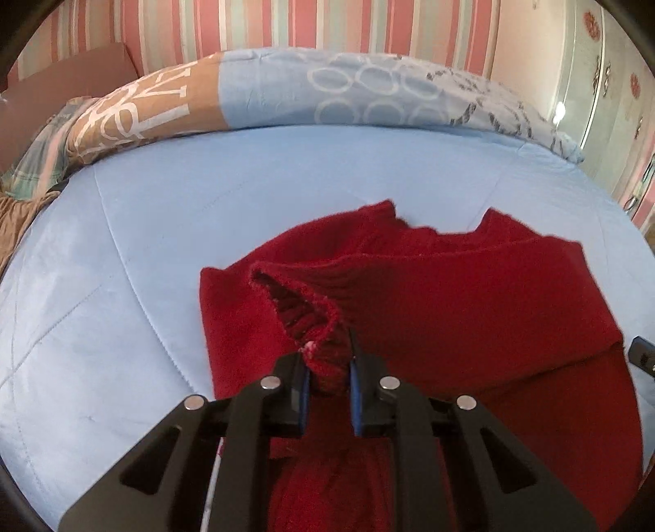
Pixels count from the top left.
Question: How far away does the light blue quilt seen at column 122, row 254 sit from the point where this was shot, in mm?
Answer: about 221 mm

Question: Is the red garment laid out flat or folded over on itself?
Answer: Folded over on itself

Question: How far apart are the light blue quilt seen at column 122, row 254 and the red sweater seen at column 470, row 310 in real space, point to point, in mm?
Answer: about 342 mm

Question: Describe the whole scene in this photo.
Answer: A dark two-fingered gripper is at a folded red knitted garment lying on a light blue quilted cover. Behind it is a rolled or bunched patterned fabric in blue, white and tan, with a brown cushion-like item at the left. The background shows a striped wall and pale cabinet doors.

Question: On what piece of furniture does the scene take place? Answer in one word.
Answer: Bed

